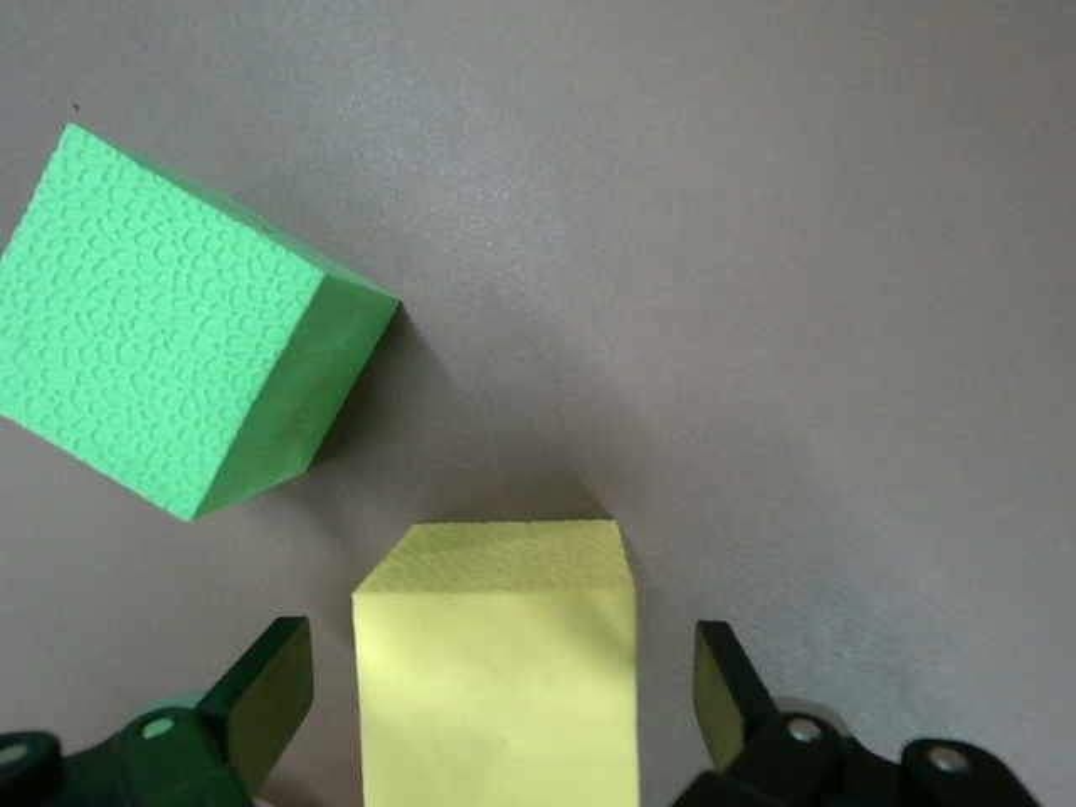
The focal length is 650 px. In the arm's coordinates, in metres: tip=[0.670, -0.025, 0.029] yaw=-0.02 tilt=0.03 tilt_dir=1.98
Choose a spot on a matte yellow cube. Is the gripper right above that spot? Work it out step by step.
Matte yellow cube: at (500, 664)
Spot straight below the gripper: (502, 657)
Gap right in the picture ~ 0.002 m
Gap up in the picture ~ 0.010 m
Picture right, in the arm's axes = (cos(yaw), sin(yaw)) = (cos(-0.02), sin(-0.02)) = (1.000, -0.020)
Picture up, in the arm's axes = (-sin(yaw), cos(yaw)) = (0.020, 1.000)
Move = gap right * picture right + gap up * picture up = 0.002 * (1.000, -0.020) + 0.010 * (0.020, 1.000) = (0.002, 0.010) m
New position = tip + move = (0.670, -0.025) + (0.002, 0.010) = (0.672, -0.015) m
Length of the move = sqrt(0.002**2 + 0.010**2) = 0.010 m
Lined up (within 0.02 m)? 0.010 < 0.02, so yes
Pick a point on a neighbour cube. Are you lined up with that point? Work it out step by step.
Neighbour cube: at (170, 337)
Spot straight below the gripper: (502, 657)
Gap right in the picture ~ -0.064 m
Gap up in the picture ~ 0.080 m
Picture right, in the arm's axes = (cos(yaw), sin(yaw)) = (cos(-0.02), sin(-0.02)) = (1.000, -0.020)
Picture up, in the arm's axes = (-sin(yaw), cos(yaw)) = (0.020, 1.000)
Move = gap right * picture right + gap up * picture up = -0.064 * (1.000, -0.020) + 0.080 * (0.020, 1.000) = (-0.062, 0.081) m
New position = tip + move = (0.670, -0.025) + (-0.062, 0.081) = (0.608, 0.056) m
Length of the move = sqrt((-0.062)**2 + 0.081**2) = 0.102 m
Lined up (within 0.02 m)? 0.102 >= 0.02, so no
